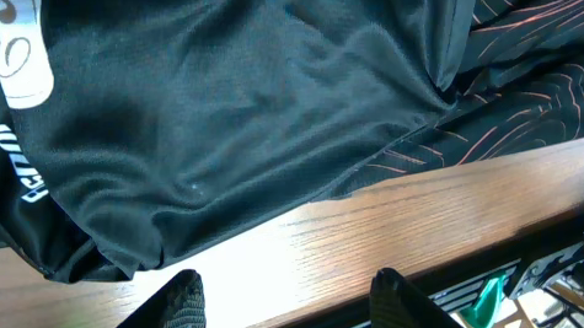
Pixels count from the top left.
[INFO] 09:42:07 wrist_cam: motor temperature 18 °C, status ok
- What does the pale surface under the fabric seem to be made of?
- Wood
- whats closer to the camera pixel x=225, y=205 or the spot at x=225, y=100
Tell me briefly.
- That would be the spot at x=225, y=100.
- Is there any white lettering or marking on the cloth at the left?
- Yes, there is.
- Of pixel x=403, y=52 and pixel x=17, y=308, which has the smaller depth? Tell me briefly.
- Pixel x=403, y=52 sits closer.
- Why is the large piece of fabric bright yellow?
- The large piece of fabric isn't yellow; it is a dark, blackish colour.
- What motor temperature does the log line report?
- 18 °C
